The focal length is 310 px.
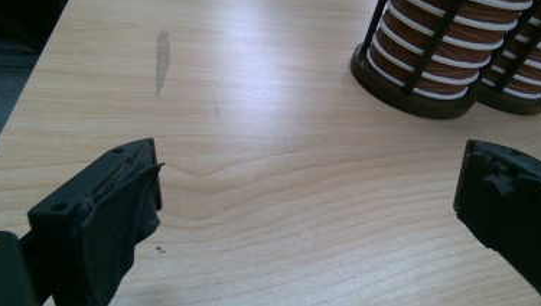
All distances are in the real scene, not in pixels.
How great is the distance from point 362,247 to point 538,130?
0.226 meters

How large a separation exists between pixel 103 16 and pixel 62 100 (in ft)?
0.380

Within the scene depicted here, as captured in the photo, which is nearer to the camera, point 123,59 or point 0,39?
point 123,59

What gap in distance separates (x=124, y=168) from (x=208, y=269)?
68 millimetres

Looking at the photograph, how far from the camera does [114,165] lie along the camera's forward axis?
76 mm

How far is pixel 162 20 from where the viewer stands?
0.898 feet

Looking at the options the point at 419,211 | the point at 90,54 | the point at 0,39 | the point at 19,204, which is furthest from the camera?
the point at 0,39

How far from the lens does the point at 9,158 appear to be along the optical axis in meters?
0.149

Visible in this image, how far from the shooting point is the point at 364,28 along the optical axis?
0.352 meters

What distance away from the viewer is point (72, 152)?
15.8cm

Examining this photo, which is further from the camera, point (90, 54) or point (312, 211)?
point (90, 54)

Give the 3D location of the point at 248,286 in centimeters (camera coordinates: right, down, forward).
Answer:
(-0.9, 5.3, 12.6)

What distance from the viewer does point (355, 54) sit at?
0.273 meters

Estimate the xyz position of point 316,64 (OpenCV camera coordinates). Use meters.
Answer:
(0.040, -0.077, 0.269)

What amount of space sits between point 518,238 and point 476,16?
0.173 m

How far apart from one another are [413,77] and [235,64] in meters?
0.134

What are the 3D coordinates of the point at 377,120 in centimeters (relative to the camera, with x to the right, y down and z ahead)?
(7.8, -2.4, 22.5)

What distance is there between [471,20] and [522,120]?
133 millimetres

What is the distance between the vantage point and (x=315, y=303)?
0.412ft

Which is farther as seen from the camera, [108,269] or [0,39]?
[0,39]

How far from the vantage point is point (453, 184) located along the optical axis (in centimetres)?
19.1

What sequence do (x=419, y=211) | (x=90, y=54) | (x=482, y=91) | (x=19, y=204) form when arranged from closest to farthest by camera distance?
(x=19, y=204) → (x=419, y=211) → (x=90, y=54) → (x=482, y=91)

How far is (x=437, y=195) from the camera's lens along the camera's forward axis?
0.595 feet
